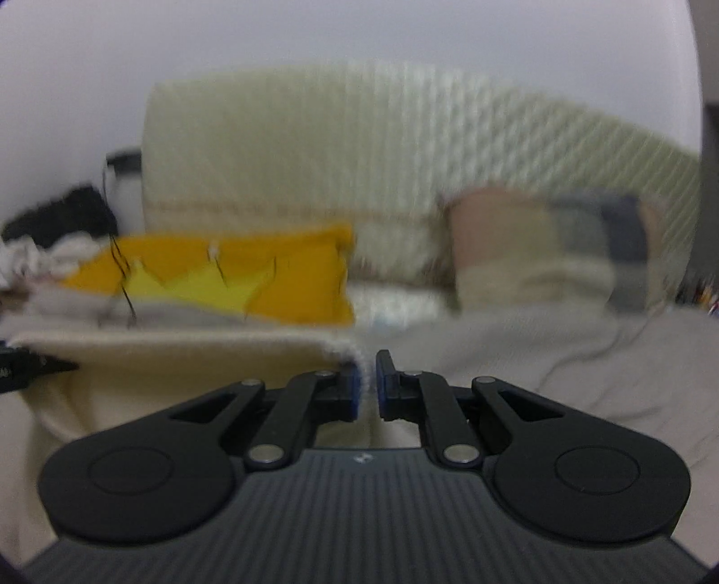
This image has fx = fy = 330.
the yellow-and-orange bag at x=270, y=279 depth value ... 58.1 cm.
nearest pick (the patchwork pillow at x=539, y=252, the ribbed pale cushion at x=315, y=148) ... The patchwork pillow.
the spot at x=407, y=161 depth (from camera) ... 74.8 cm.
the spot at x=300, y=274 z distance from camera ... 60.8 cm.
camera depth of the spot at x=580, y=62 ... 67.9 cm.
